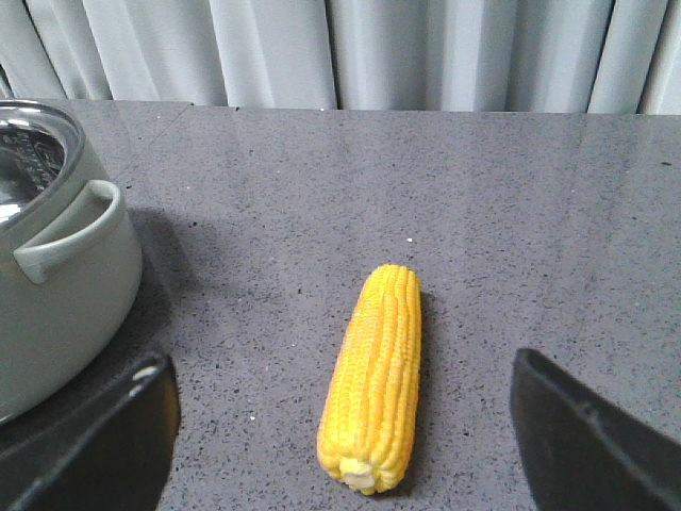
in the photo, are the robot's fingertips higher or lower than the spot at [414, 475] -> higher
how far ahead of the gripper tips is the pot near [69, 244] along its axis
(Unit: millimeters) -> 172 mm
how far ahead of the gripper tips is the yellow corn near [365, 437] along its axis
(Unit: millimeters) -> 115 mm
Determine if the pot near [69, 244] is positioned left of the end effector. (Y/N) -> Y
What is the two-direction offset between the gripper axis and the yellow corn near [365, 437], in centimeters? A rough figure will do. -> 1 cm to the right, then 11 cm down
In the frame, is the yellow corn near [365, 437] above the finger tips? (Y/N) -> N
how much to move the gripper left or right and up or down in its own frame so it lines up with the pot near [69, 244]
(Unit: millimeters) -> 148 mm to the left, then 30 mm down
